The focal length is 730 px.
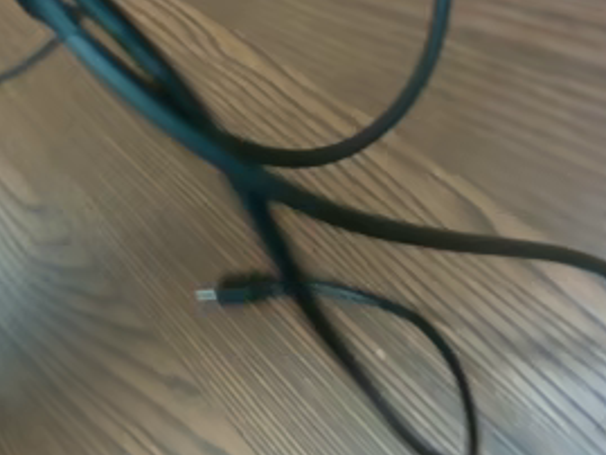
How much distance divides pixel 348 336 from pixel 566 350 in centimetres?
9.4

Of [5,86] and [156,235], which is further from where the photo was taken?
[5,86]

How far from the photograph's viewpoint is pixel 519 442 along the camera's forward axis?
31.5 centimetres

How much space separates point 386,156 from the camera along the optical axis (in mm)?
377

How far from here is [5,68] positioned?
536mm

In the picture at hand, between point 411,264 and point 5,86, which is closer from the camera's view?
point 411,264

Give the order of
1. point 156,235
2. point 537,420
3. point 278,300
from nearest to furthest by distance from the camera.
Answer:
1. point 537,420
2. point 278,300
3. point 156,235

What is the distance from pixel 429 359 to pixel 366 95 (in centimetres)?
13.9

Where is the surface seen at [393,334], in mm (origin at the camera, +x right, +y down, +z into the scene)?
(40, 50, 350)

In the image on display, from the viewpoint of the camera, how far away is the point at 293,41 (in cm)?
42.2

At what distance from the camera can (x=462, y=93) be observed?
37.0cm

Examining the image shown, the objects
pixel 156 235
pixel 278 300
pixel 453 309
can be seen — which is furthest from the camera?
pixel 156 235

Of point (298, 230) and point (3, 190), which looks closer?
point (298, 230)

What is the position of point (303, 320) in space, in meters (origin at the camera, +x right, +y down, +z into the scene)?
(-0.001, 0.047, 0.371)

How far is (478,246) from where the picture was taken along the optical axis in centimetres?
34.5

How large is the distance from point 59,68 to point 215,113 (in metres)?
0.151

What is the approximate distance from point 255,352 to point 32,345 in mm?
163

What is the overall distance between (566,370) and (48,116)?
1.197 ft

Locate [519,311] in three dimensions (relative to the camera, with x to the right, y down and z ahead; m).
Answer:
(0.089, 0.036, 0.330)

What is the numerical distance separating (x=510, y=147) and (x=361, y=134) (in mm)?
72

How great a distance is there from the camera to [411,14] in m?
0.394

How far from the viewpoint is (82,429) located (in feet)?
1.349

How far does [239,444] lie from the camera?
1.201ft
